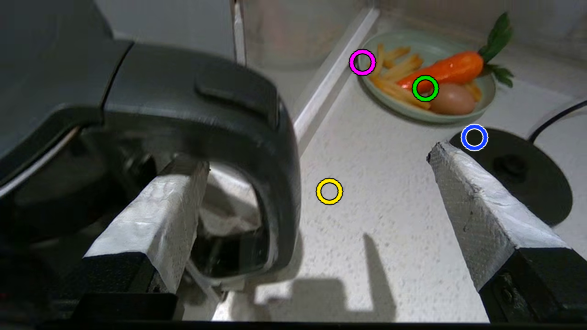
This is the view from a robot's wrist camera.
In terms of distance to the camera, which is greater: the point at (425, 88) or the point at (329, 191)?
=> point at (425, 88)
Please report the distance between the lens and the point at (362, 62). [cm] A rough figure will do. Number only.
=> 42
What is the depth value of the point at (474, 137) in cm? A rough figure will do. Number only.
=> 36
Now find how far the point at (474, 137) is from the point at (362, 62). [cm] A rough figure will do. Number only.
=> 18
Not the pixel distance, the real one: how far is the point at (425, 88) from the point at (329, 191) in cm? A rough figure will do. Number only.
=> 22
